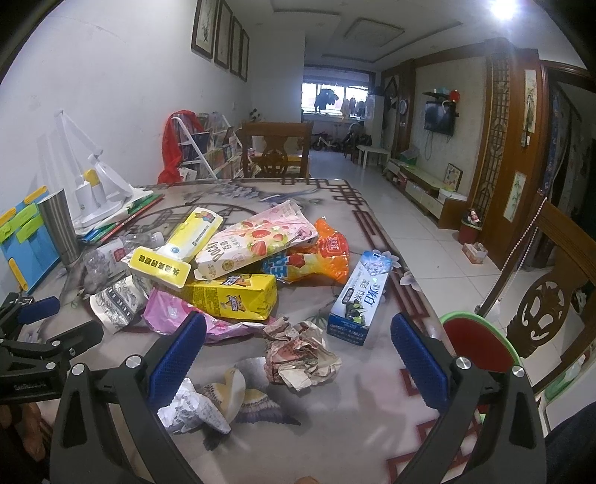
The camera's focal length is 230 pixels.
### the small carton at x=352, y=311 how wide
(in cm) Round it.
Roughly 5 centimeters

### What's the z-distance of the small carton at x=352, y=311 from the camera? (in cm) Round it.
Roughly 24 centimeters

